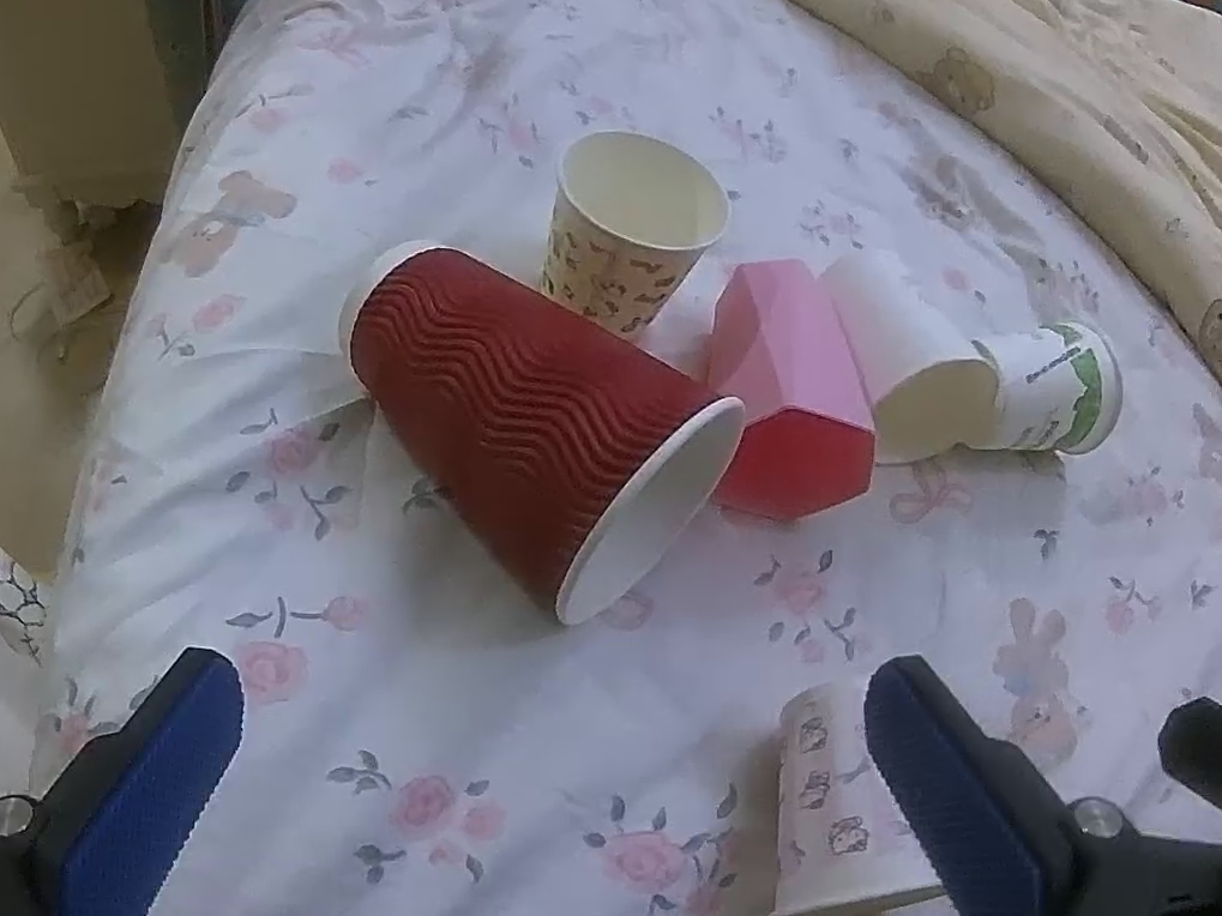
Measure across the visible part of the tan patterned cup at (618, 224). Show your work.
Actual size ≈ 5.6 cm
Opposite edges: (559, 190), (691, 267)
Apparent size = √((691 − 559)² + (267 − 190)²) = 153 px
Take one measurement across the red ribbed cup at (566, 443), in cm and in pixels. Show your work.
Actual size ≈ 13.5 cm
Opposite edges: (371, 289), (678, 532)
Apparent size = √((678 − 371)² + (532 − 289)²) = 392 px
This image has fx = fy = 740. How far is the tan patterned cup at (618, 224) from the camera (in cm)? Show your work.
Depth = focal length × actual size / apparent size = 740 × 5.6 / 153 = 27.1 cm
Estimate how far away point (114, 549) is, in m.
0.207
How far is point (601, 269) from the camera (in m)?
0.269
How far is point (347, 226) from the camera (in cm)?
29.9
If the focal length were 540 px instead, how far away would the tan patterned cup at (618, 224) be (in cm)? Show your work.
Depth = focal length × actual size / apparent size = 540 × 5.6 / 153 = 19.8 cm
